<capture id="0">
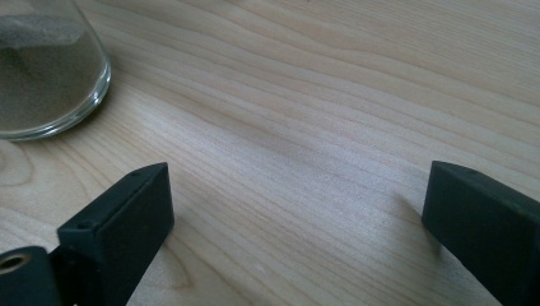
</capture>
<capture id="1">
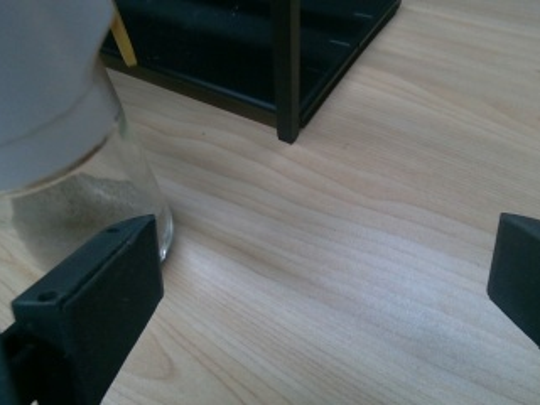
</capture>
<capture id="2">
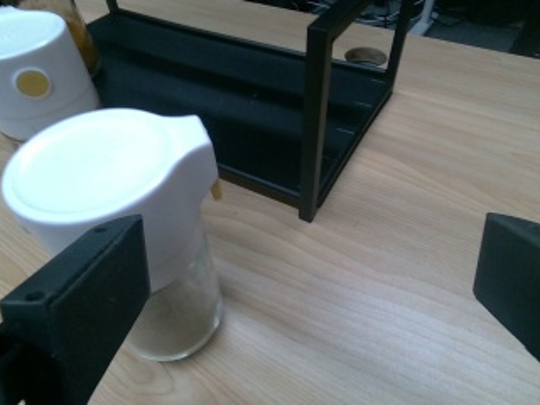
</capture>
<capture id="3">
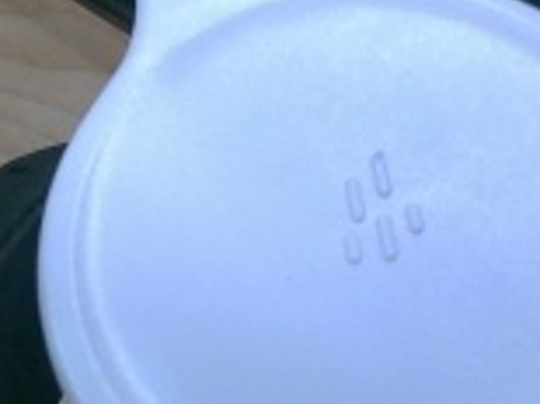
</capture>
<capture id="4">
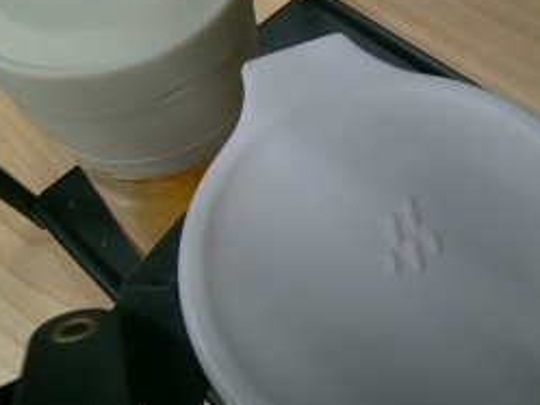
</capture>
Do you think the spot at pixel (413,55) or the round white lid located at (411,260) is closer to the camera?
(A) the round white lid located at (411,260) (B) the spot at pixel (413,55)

(A) the round white lid located at (411,260)

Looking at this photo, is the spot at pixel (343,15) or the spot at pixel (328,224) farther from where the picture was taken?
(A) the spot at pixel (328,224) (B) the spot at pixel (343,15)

(B) the spot at pixel (343,15)

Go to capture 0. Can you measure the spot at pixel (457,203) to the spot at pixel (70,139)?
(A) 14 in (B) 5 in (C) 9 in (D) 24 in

(B) 5 in

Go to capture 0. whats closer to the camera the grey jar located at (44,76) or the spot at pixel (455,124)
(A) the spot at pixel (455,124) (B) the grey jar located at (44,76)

(B) the grey jar located at (44,76)

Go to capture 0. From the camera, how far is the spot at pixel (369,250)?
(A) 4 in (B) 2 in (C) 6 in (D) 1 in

(A) 4 in

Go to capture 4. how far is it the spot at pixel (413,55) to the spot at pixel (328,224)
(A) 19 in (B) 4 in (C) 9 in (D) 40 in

(C) 9 in

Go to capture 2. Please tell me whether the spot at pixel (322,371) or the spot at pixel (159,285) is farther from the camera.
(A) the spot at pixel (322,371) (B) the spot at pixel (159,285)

(A) the spot at pixel (322,371)

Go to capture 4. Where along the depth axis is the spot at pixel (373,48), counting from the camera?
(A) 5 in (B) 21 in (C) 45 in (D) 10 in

(D) 10 in

